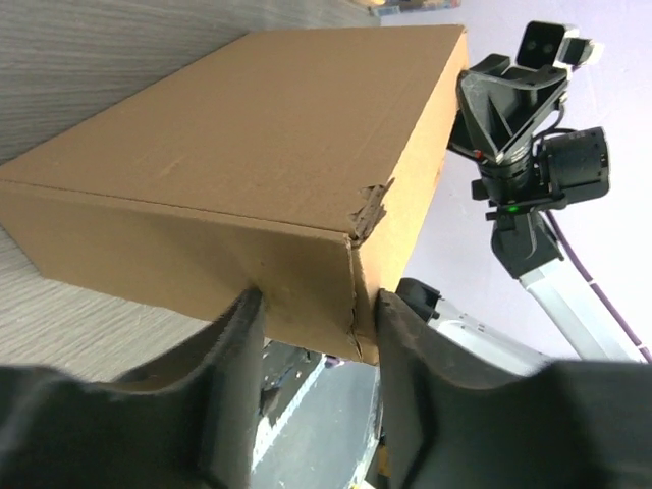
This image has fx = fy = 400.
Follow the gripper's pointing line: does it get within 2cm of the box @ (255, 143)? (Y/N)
N
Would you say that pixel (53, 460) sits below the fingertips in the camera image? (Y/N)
Y
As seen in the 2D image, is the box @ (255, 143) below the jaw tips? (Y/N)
N
